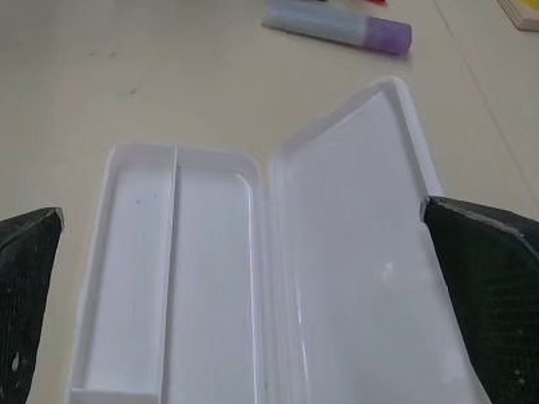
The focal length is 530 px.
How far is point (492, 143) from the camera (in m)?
0.363
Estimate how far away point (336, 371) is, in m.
0.211
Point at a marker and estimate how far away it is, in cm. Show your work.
Location: (290, 15)
Opposite edges: (269, 10), (411, 40)
Size in the image = √((411 - 269)² + (40 - 10)²) = 145 px
Actual size ≈ 11.0 cm
Distance from the camera = focal length · actual size / size in the image = 530 · 11.0 / 145 = 40.2 cm
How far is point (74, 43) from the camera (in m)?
0.383
